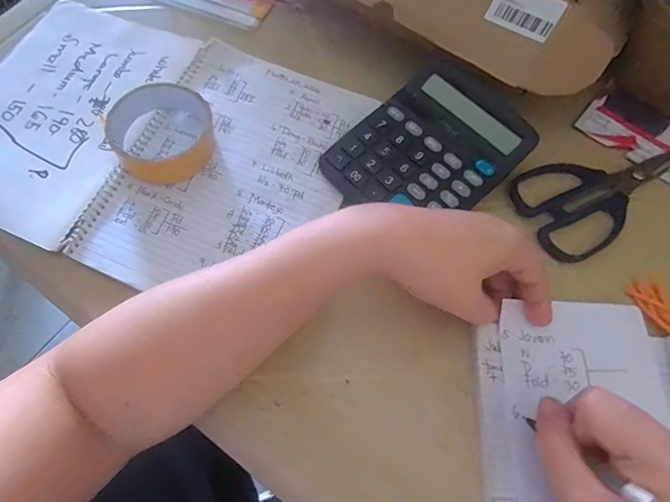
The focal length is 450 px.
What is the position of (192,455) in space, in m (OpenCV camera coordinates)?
(-0.126, 0.178, 0.381)

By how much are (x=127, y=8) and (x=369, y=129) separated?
0.970 feet

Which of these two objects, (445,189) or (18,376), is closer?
(18,376)

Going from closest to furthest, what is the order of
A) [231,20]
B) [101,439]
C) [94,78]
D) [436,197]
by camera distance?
[101,439], [436,197], [94,78], [231,20]

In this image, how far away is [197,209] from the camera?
0.362m

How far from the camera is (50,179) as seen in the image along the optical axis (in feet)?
1.208

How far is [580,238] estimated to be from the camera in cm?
38.3

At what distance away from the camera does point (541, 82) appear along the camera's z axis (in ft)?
1.249

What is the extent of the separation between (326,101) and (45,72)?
0.275 metres

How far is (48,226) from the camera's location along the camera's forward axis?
348 mm

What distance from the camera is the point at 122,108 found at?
1.186 ft

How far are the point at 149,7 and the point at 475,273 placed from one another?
1.394 feet

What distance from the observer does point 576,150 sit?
1.365ft

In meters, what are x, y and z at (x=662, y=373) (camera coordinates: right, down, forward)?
(0.224, 0.086, 0.343)

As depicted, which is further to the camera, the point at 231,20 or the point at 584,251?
the point at 231,20

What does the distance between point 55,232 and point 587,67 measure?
1.478 ft

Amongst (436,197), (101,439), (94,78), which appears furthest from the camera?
(94,78)

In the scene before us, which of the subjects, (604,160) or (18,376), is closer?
(18,376)

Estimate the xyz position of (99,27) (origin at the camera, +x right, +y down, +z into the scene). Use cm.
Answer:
(-24.2, -22.8, 43.2)

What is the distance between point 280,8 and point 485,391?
16.12 inches

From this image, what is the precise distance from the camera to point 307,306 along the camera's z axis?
29.1 cm

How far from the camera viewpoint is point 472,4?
0.374 meters

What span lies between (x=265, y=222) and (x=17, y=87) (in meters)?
0.280
